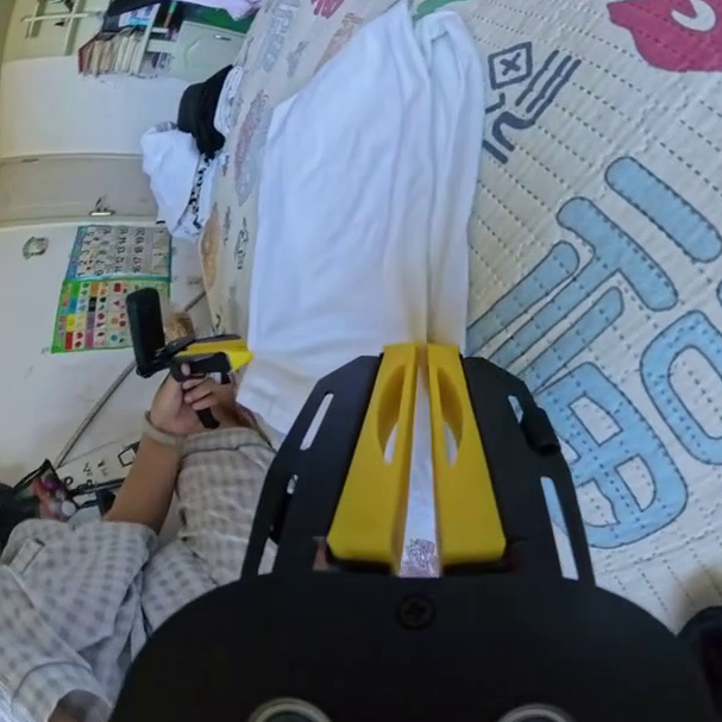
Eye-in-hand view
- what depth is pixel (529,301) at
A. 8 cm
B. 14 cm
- B. 14 cm
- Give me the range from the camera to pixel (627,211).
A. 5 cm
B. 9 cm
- B. 9 cm
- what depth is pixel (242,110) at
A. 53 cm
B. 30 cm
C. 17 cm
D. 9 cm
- A. 53 cm
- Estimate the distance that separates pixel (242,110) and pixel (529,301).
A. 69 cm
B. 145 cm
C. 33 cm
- A. 69 cm
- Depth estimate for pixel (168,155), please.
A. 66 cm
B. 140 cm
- A. 66 cm
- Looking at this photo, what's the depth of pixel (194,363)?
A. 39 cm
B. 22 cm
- A. 39 cm
